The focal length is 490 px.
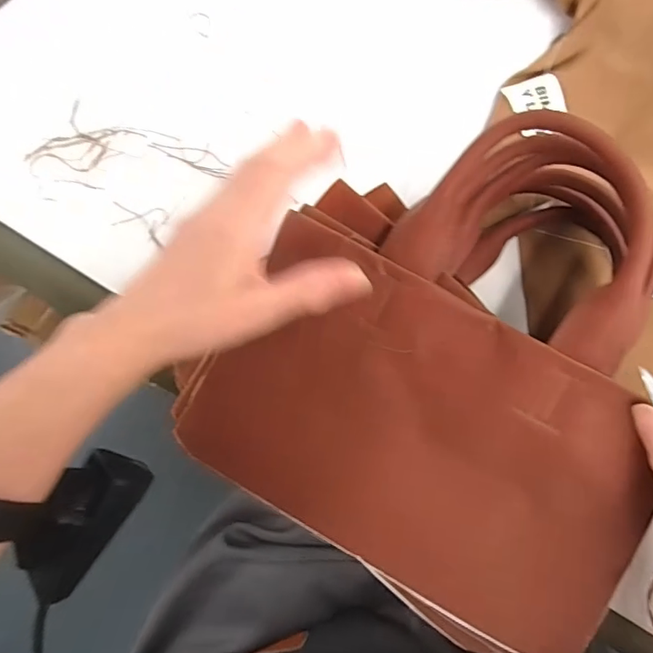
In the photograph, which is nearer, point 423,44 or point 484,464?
point 484,464

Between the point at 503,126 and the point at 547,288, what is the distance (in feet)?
0.409

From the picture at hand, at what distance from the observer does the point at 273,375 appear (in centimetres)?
30.7

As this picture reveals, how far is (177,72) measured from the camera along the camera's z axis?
1.238ft

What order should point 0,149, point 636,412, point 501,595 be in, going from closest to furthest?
point 636,412 → point 501,595 → point 0,149

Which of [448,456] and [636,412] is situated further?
[448,456]

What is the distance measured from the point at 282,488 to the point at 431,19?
1.222 feet

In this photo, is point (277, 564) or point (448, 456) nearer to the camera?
point (448, 456)

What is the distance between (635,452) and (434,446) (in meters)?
0.106

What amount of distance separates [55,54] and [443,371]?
36.5 centimetres

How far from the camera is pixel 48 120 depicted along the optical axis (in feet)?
1.216

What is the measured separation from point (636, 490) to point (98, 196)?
14.75 inches

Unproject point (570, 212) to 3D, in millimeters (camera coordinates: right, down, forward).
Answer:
(166, -77, 305)

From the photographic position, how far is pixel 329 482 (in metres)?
0.299

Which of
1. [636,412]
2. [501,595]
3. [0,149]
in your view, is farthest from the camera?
[0,149]

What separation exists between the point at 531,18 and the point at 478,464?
13.71 inches

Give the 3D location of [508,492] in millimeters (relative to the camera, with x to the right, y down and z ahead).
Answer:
(103, 92, 265)

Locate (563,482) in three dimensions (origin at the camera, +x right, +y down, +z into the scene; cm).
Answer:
(12.9, 8.4, 25.4)

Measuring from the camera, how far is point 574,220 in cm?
30.6

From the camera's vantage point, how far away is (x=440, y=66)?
380 mm

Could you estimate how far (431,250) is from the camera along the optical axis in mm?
270

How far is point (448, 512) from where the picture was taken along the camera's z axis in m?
0.278

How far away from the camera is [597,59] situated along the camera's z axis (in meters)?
0.340
